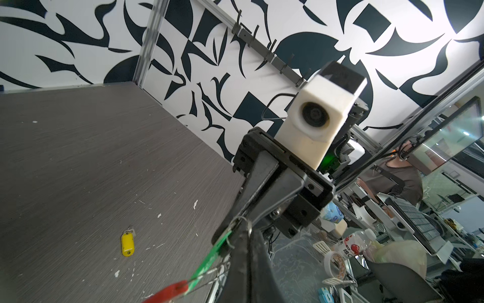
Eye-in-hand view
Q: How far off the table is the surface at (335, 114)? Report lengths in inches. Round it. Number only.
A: 18
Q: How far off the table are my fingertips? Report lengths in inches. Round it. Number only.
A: 15
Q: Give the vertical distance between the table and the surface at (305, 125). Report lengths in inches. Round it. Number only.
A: 17
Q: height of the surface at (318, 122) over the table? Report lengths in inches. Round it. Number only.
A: 18
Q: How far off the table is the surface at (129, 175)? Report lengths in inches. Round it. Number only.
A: 0
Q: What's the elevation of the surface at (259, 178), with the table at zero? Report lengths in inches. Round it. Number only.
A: 15
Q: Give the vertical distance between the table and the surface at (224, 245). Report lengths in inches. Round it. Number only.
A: 14
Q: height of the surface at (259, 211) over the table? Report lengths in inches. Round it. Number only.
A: 15
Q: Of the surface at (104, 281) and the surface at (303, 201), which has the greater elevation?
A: surface at (303, 201)
